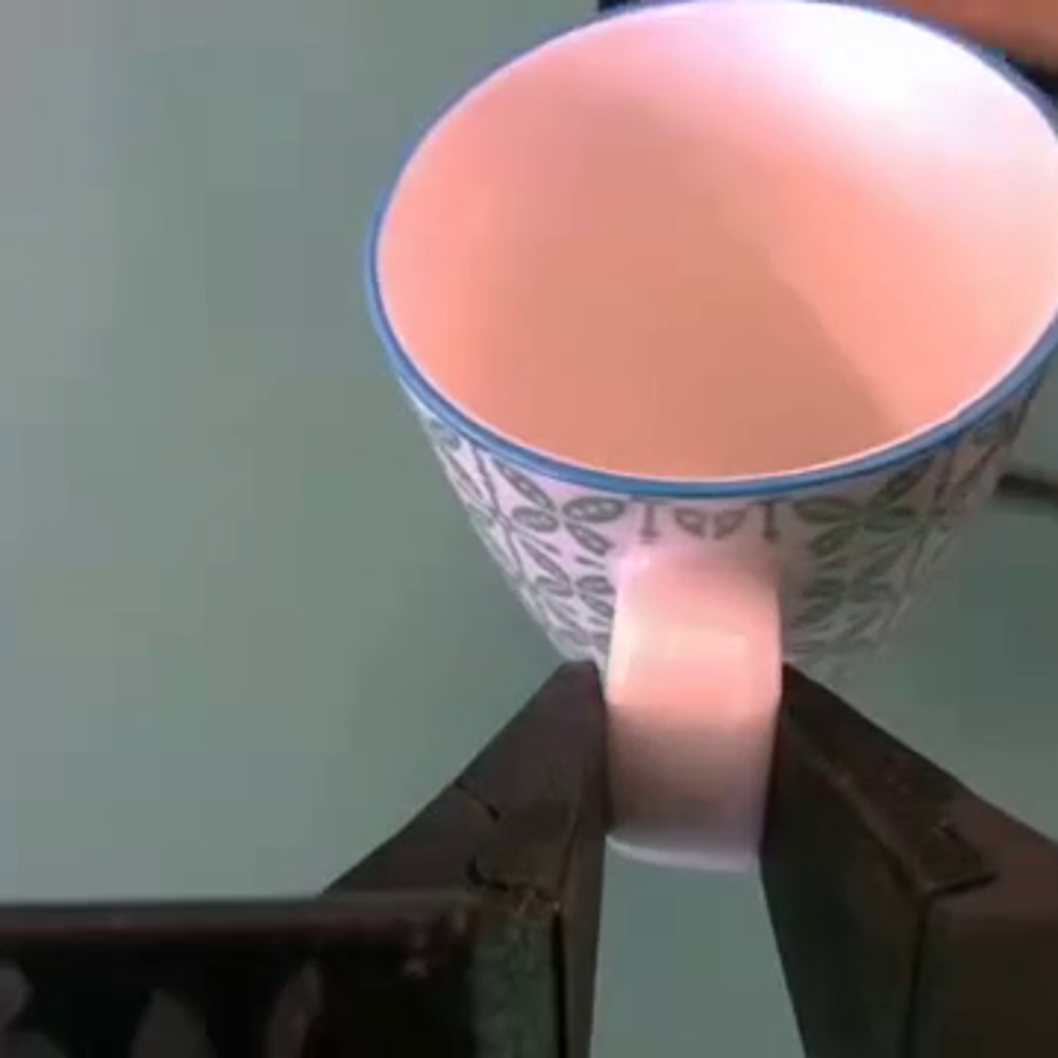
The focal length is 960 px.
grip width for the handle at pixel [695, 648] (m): 0.016
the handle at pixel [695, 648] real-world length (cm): 3.3
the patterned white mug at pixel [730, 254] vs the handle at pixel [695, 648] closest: handle
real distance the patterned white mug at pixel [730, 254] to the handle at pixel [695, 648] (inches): 3.0
